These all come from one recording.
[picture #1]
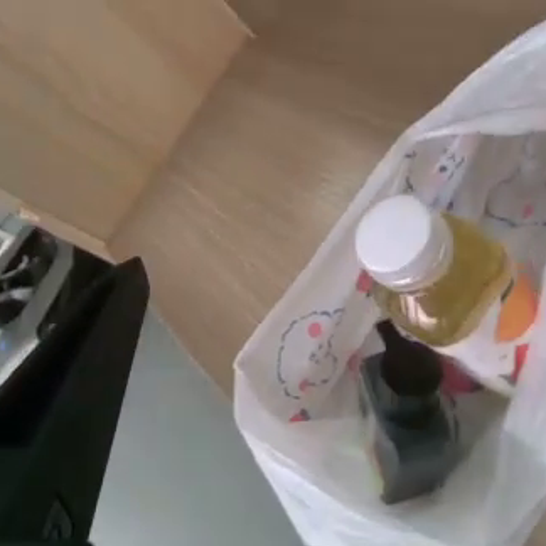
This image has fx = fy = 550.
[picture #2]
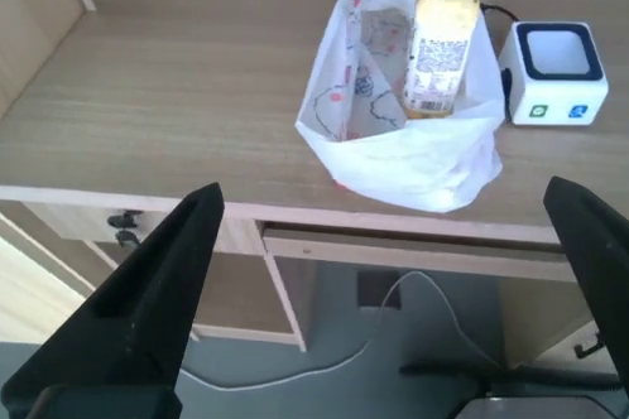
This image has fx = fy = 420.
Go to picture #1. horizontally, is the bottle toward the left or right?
Right
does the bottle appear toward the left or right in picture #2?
Right
